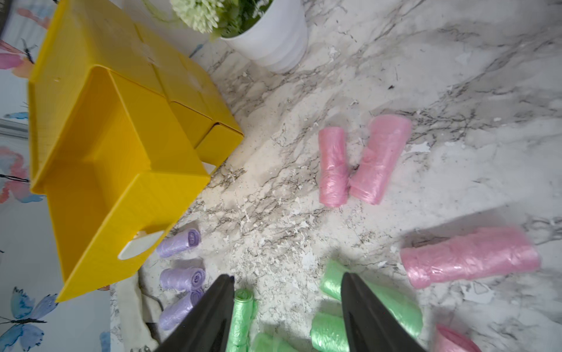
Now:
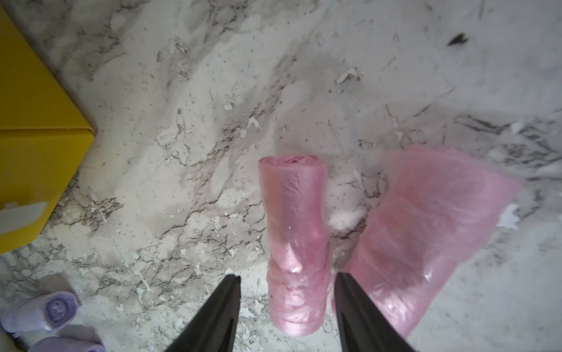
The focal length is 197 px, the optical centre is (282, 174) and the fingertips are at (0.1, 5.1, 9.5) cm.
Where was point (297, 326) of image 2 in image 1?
[332, 196]
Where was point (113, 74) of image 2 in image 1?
[257, 113]
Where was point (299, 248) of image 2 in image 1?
[333, 159]
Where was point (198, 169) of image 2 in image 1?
[288, 147]
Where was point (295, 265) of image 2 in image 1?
[331, 166]
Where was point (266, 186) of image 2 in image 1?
[321, 137]
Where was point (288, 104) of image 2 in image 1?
[330, 115]
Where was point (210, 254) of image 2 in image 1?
[288, 190]
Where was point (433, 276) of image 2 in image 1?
[386, 159]
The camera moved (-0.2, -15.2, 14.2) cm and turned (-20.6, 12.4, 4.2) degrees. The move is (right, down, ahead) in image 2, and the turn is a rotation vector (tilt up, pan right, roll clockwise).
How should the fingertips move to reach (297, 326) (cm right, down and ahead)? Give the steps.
Same point in image 1: (332, 196)
Lens distortion: small
With the camera's turn undone = (332, 196) rotated by (20.6, -12.4, -4.2) degrees = (288, 122)
Parallax in y = 122 - 326 = -204 px
Pixels from centre = 122 - 174 = -52 px
Depth = (focal length · move down - pixels from centre · move ahead) / parallax = (197 · (-15.2) - (-52) · 14.2) / (-204) = (-2994.4 - (-738.4)) / (-204) = -2256 / (-204) = 11.1 cm
Right of the camera ≈ 0.8 cm
Down from the camera ≈ 8.0 cm
Offset = (right, down, depth) - fingertips = (0.8, 8.0, 11.1) - (0.1, 5.1, 9.5) = (0.7, 2.9, 1.6) cm
If I closed now, would that point be between the fingertips? no
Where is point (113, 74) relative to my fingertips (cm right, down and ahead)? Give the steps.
Same point in image 1: (257, 113)
Lens distortion: small
With the camera's turn undone = (257, 113) rotated by (20.6, -12.4, -4.2) degrees = (192, 18)
Parallax in x = 192 - 113 = 79 px
Pixels from centre = 192 - 282 = -90 px
Depth = (focal length · move right - pixels from centre · move ahead) / parallax = (197 · (-0.2) - (-90) · 14.2) / 79 = (-39.4 - (-1278)) / 79 = 1238.6 / 79 = 15.7 cm
Right of the camera ≈ -13.6 cm
Down from the camera ≈ -7.5 cm
Offset = (right, down, depth) - fingertips = (-13.6, -7.5, 15.7) - (0.1, 5.1, 9.5) = (-13.7, -12.6, 6.2) cm
If I closed now, would that point be between the fingertips? no
